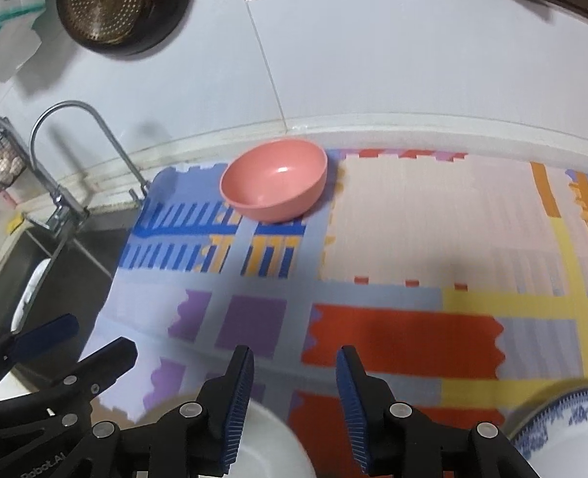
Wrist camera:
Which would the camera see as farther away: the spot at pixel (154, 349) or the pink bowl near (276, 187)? The pink bowl near (276, 187).
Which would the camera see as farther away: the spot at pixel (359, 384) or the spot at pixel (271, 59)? The spot at pixel (271, 59).
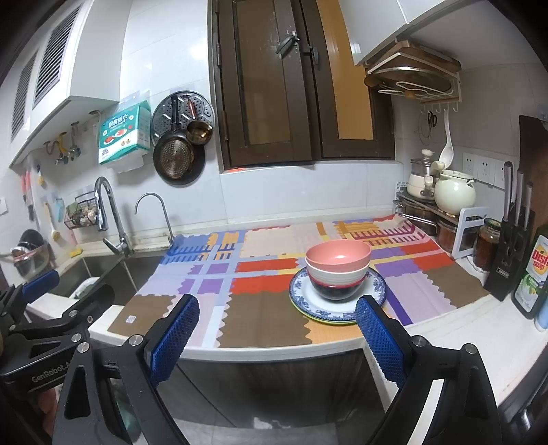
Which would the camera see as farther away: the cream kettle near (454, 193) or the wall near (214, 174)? The wall.
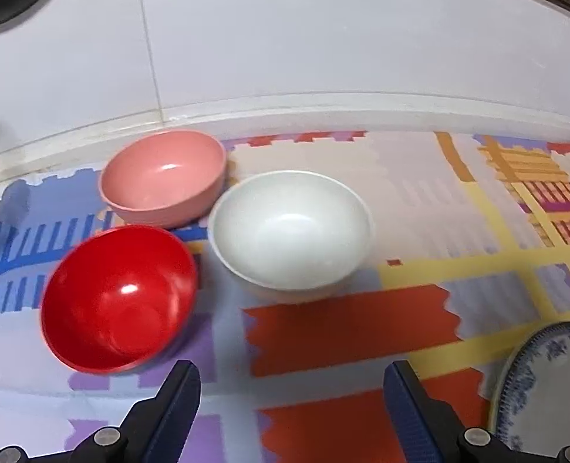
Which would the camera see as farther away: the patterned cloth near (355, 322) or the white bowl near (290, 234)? The white bowl.
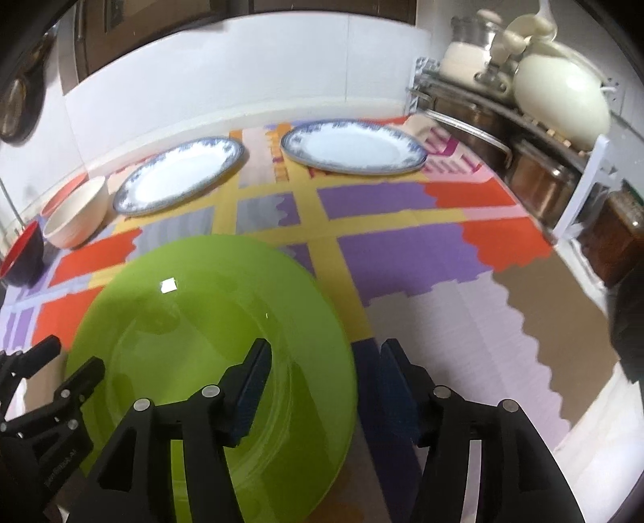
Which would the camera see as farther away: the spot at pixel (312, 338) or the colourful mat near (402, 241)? The colourful mat near (402, 241).
